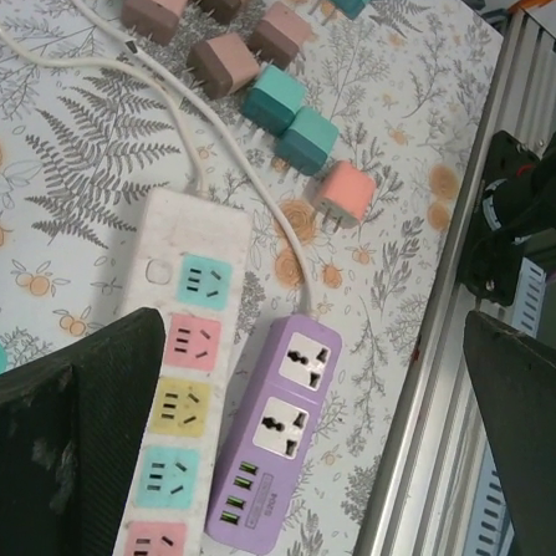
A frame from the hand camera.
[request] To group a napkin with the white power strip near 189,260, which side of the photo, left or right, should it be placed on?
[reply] left
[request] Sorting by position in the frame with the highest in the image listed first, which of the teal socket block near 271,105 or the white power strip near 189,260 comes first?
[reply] the teal socket block
